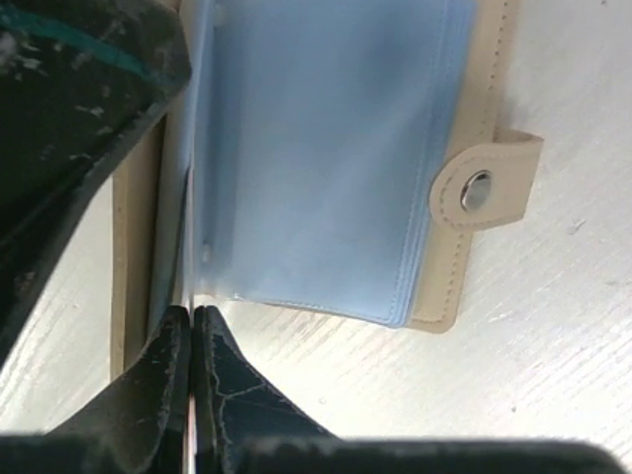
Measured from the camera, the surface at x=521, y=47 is 7.1 inches away.
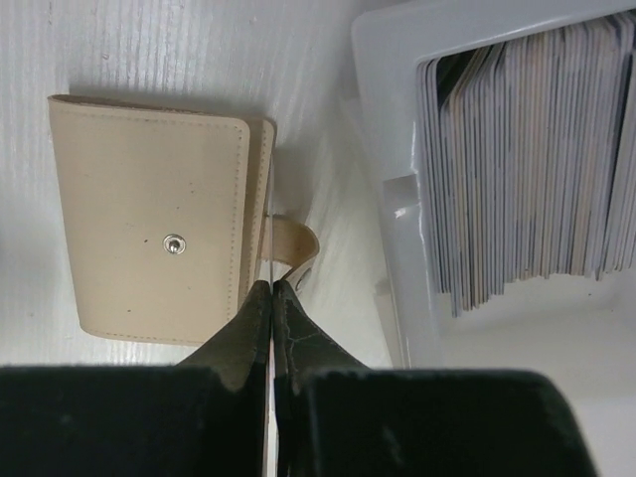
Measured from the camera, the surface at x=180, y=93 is 6.0 inches away.
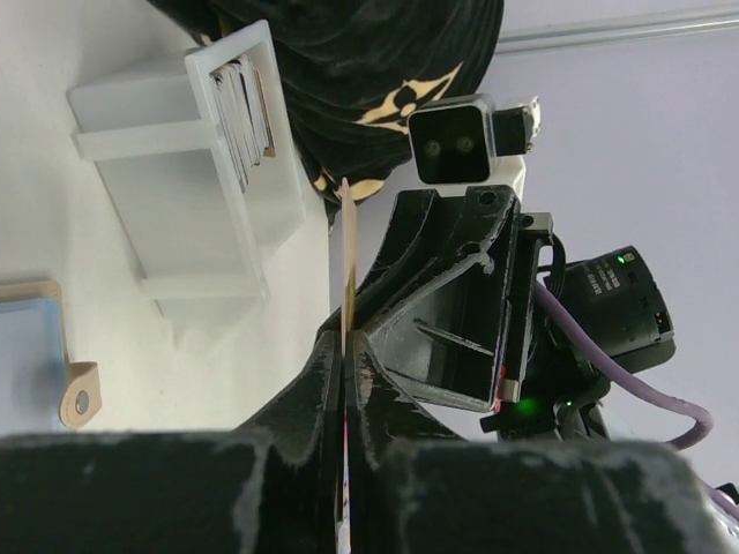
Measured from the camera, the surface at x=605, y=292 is 10.7 inches away.
